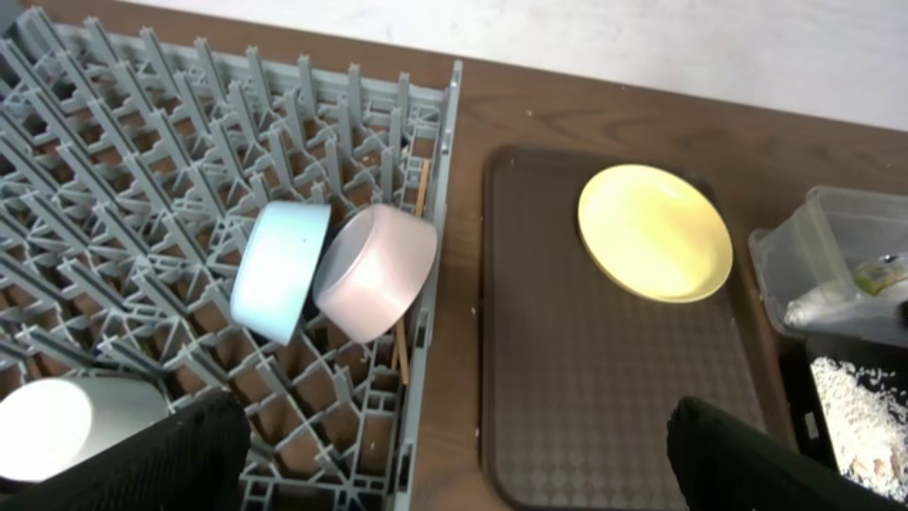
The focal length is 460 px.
1. For the white cup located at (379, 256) to stay on its side of the gripper but get farther away, must it move left or right in the camera's view?
A. left
B. right
A
2. If one sentence says the white bowl located at (281, 253) is not left of centre and another says the white bowl located at (281, 253) is not right of centre, which sentence is correct, the first or the second?
A. the first
B. the second
B
3. Would taping a card over the right half of the image leave the white bowl located at (281, 253) mostly uncovered?
A. yes
B. no
A
